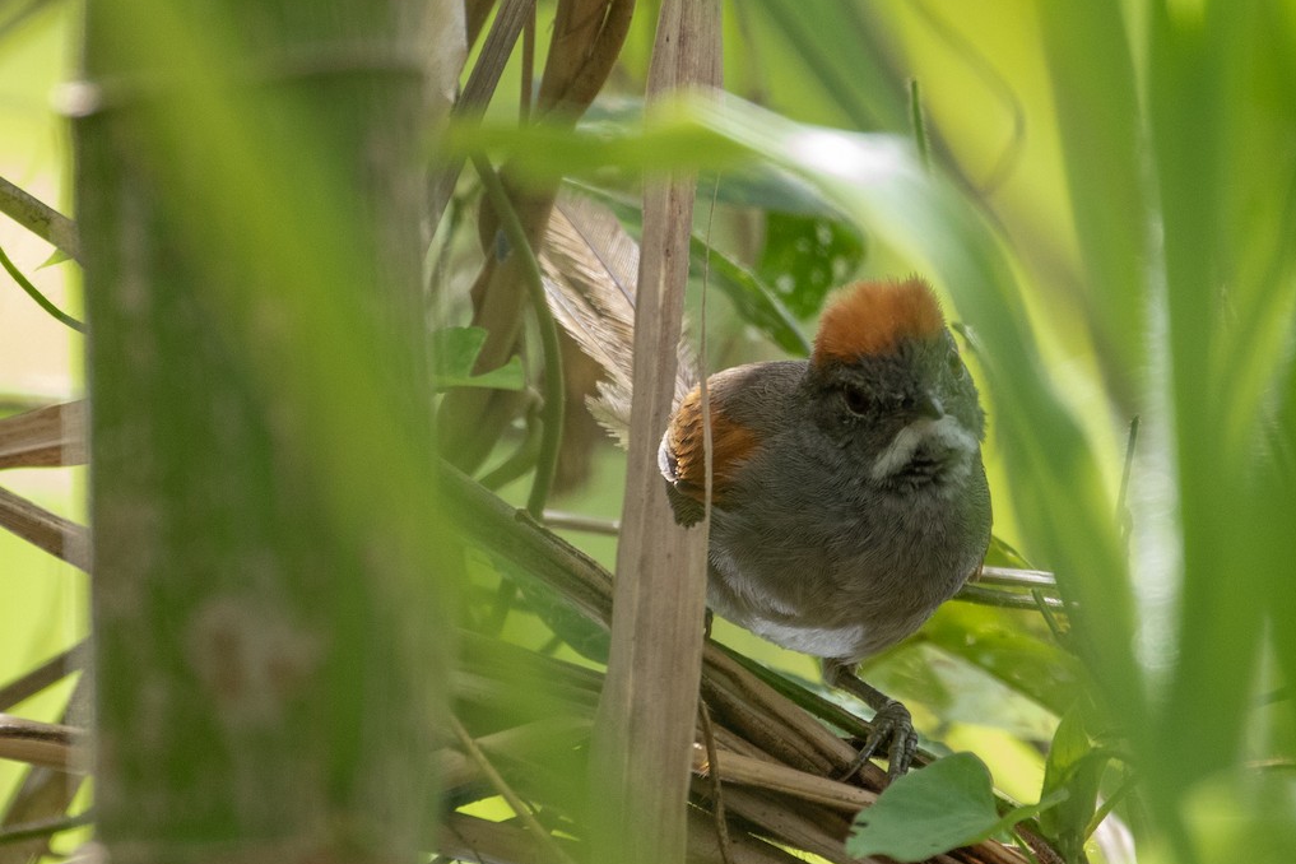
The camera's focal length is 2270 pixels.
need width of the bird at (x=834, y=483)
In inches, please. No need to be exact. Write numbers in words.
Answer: two inches
